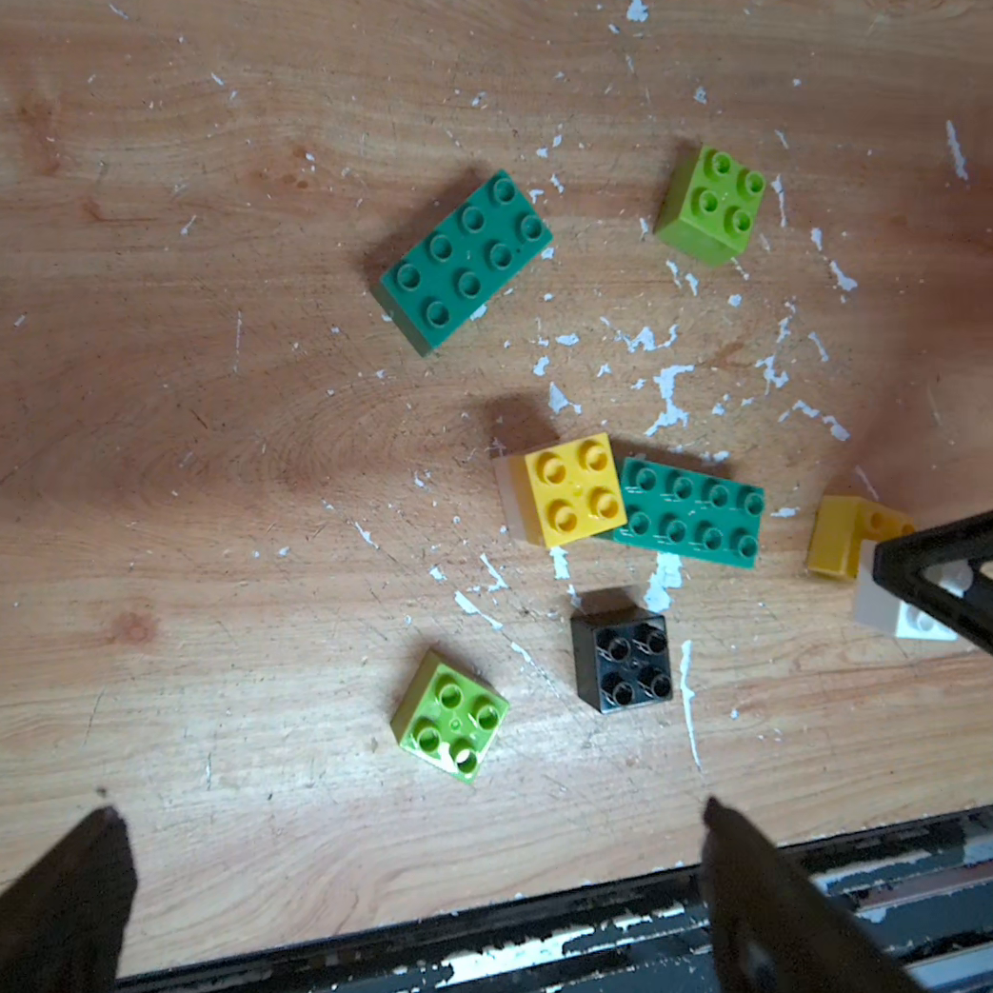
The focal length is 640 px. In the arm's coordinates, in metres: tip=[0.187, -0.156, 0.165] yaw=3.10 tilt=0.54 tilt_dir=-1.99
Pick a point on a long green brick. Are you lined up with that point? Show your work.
Long green brick: pixel (482, 246)
Spot straight below the gripper: (319, 633)
Offset right in the picture ≈ 0.059 m
Offset up in the picture ≈ 0.136 m
Picture right, in the arm's axes = (cos(yaw), sin(yaw)) = (cos(3.10), sin(3.10)) = (-0.999, 0.042)
Picture up, in the arm's axes = (-sin(yaw), cos(yaw)) = (-0.042, -0.999)
Move = offset right * picture right + offset up * picture up = 0.059 * (-0.999, 0.042) + 0.136 * (-0.042, -0.999) = (-0.065, -0.133) m
Target = tip + move = (0.187, -0.156) + (-0.065, -0.133) = (0.122, -0.289) m
Distance to move = sqrt((-0.065)^2 + (-0.133)^2) = 0.148 m
Lined up (within 0.02 m)? 0.148 >= 0.02, so no
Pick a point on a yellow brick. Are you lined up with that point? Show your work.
Yellow brick: pixel (849, 520)
Spot straight below the gripper: (319, 633)
Offset right in the picture ≈ 0.225 m
Offset up in the picture ≈ 0.037 m
Picture right, in the arm's axes = (cos(yaw), sin(yaw)) = (cos(3.10), sin(3.10)) = (-0.999, 0.042)
Picture up, in the arm's axes = (-sin(yaw), cos(yaw)) = (-0.042, -0.999)
Move = offset right * picture right + offset up * picture up = 0.225 * (-0.999, 0.042) + 0.037 * (-0.042, -0.999) = (-0.226, -0.028) m
Target = tip + move = (0.187, -0.156) + (-0.226, -0.028) = (-0.039, -0.184) m
Distance to move = sqrt((-0.226)^2 + (-0.028)^2) = 0.228 m
Lined up (within 0.02 m)? 0.228 >= 0.02, so no
